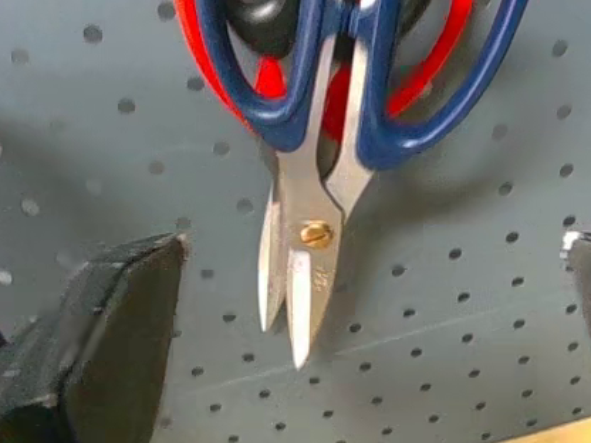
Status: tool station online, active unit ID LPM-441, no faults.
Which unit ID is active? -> LPM-441
which of the point at <252, 162> and the point at <503, 438> does the camera see from farther away
Tell me briefly. -> The point at <503, 438>, by depth.
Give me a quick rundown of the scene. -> Scissors with dark blue handles hang in front of a gray perforated panel, with red handles and another blade visible behind them. Dark gripper fingers show at the left and right edges. A bit of tan surface is in the bottom right corner.
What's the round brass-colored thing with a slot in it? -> A pivot screw
How far is the point at <91, 270> from me, looking through this camera, in inches? Roughly is fine. Answer in a sentence. -> It's 3 inches away.
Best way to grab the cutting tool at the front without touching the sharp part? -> Grip it by the handles
What distance separates the point at <210, 328> from the camera, in inches? Roughly is fine. Answer in a sentence. -> The camera is 9 inches from the point at <210, 328>.
How far from the camera would you say the dark-blue-handled scissors at <347, 17> is, in inches? Roughly is fine. Answer in a sentence. -> The camera is 6 inches from the dark-blue-handled scissors at <347, 17>.
